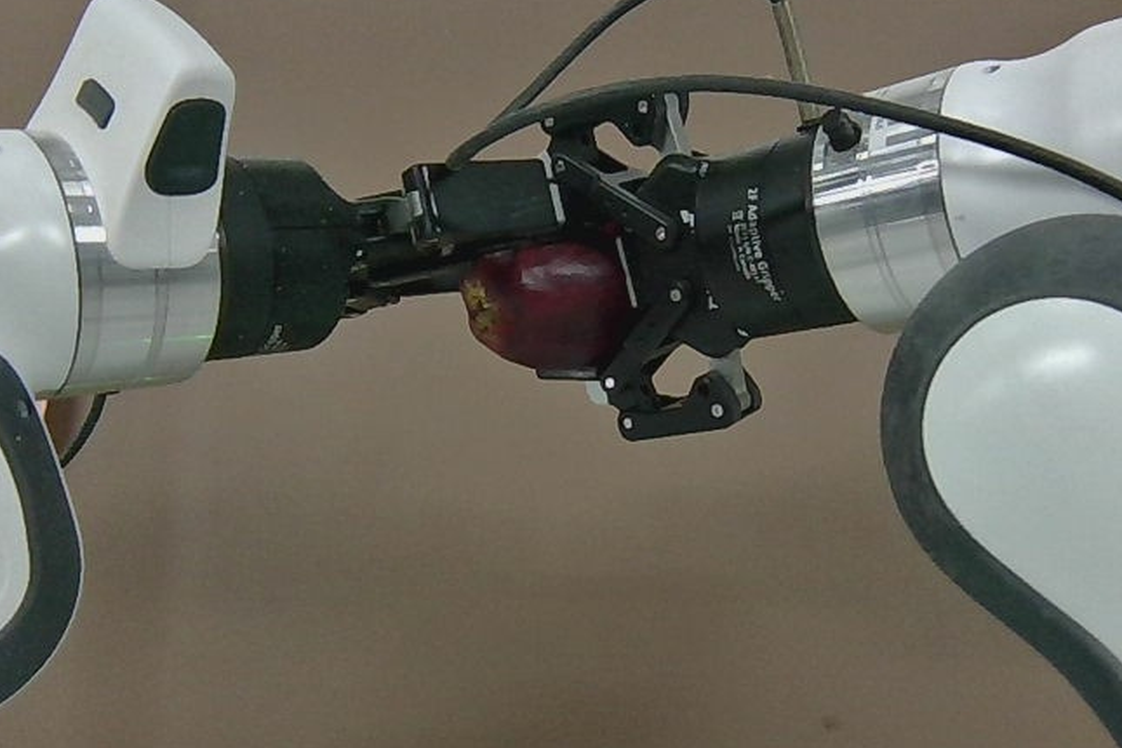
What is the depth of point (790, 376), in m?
0.885
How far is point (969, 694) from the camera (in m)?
0.853
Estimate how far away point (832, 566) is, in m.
0.862
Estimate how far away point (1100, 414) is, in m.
0.271
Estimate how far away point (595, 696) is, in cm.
85.3
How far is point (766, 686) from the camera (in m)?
0.853
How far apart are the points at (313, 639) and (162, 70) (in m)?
0.565
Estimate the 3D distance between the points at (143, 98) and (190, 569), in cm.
56.1
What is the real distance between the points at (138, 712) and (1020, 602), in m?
0.729
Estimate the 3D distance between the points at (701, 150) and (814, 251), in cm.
48.4
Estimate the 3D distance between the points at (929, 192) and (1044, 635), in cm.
15.7
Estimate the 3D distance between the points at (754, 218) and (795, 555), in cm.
47.2
